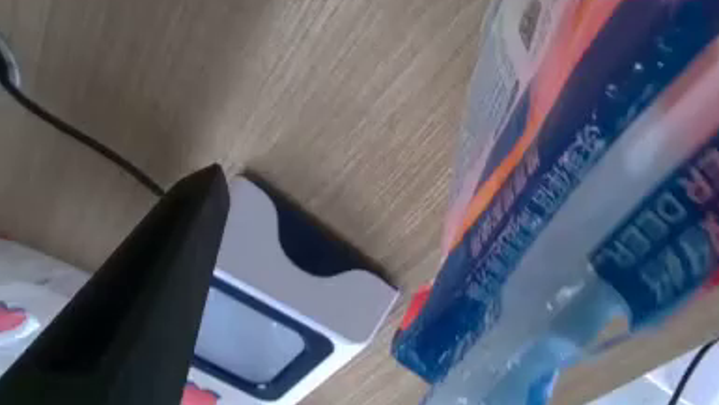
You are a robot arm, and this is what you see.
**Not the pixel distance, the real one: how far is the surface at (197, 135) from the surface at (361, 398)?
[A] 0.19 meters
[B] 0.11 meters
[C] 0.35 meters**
[A]

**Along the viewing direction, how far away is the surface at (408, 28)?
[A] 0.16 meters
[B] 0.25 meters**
[B]

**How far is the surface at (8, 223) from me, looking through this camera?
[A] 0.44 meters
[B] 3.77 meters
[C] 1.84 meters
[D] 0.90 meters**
[A]

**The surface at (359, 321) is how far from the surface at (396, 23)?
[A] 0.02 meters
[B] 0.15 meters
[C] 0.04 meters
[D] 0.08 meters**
[B]

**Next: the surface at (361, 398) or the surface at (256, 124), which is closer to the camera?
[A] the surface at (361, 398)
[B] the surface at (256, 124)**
[B]

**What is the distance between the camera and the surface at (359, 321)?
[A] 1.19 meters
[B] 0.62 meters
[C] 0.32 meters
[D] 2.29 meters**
[C]

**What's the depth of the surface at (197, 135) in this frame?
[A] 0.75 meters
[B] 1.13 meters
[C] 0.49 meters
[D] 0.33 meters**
[D]

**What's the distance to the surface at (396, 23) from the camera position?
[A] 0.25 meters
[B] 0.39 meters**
[A]

